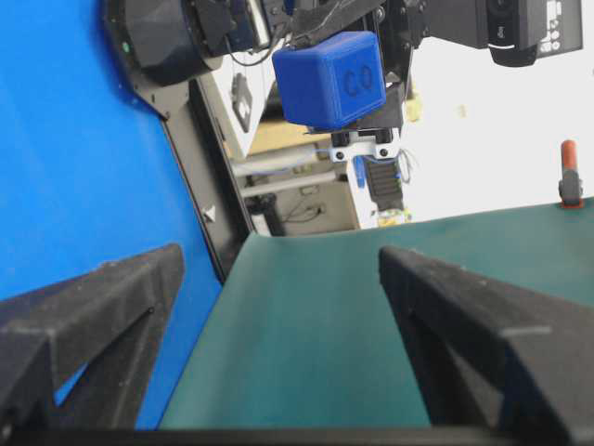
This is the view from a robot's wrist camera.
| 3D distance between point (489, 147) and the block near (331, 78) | 2263mm. |
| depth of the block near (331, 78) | 292mm. |
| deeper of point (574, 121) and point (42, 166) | Point (574, 121). |
